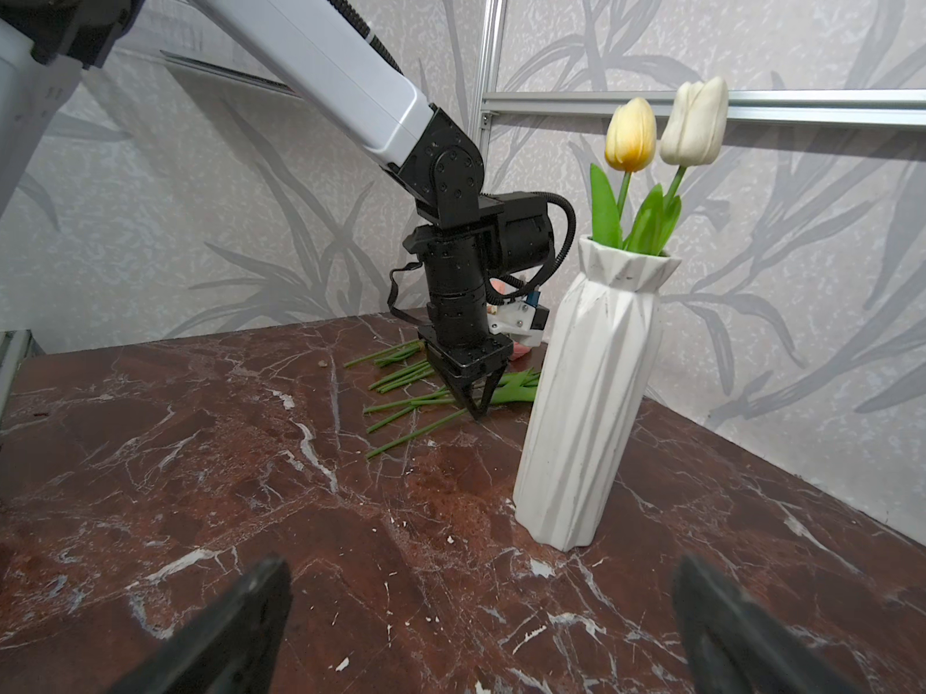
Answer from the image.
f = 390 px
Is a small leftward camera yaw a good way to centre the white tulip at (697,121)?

no

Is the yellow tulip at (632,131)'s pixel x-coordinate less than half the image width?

no

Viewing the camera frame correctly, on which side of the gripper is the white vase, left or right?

right

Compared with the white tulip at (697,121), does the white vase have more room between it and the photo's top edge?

yes

